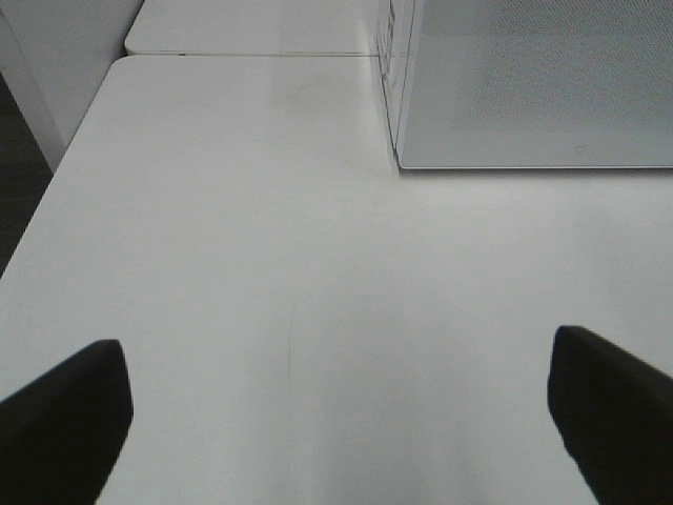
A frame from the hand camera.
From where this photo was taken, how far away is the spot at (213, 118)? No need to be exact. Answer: approximately 61cm
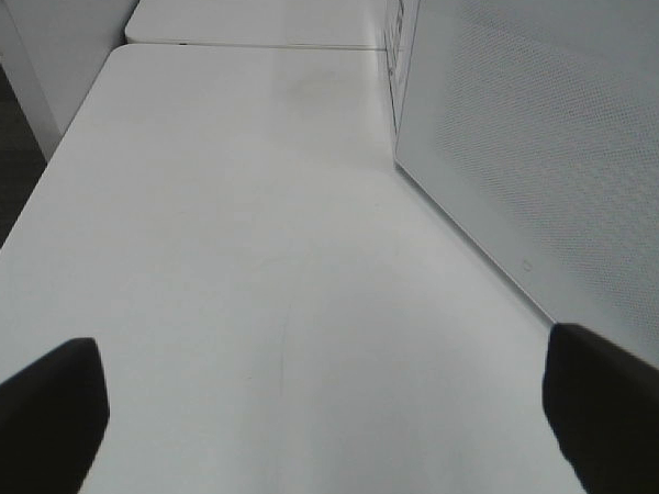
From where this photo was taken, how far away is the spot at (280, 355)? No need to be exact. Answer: approximately 41cm
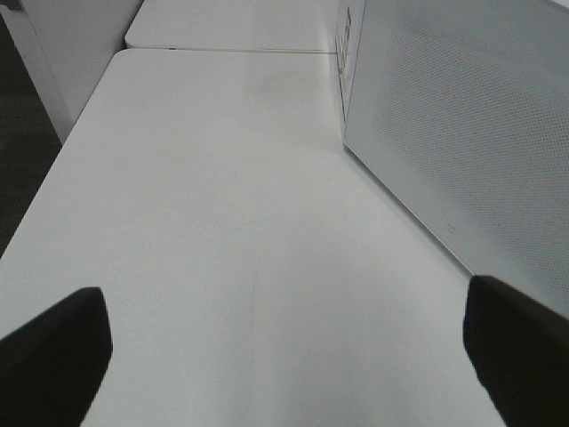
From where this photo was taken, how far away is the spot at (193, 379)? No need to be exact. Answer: approximately 36cm
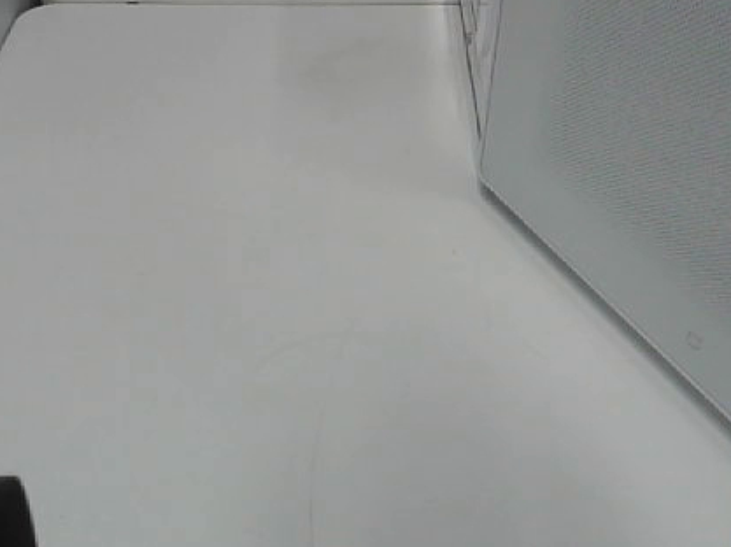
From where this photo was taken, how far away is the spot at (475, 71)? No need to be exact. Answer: approximately 58cm
